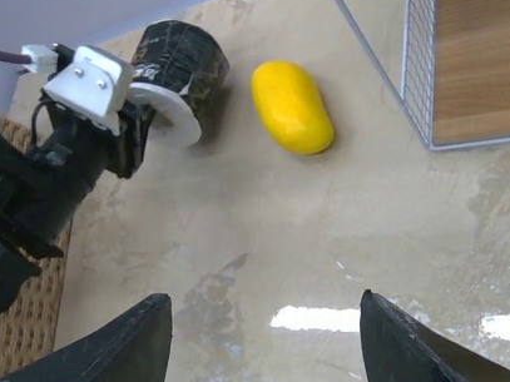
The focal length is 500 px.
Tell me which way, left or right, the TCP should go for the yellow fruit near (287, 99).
right
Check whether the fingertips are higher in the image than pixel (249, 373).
yes
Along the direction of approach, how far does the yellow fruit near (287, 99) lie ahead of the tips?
32.5 centimeters
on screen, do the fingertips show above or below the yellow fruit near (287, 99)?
below
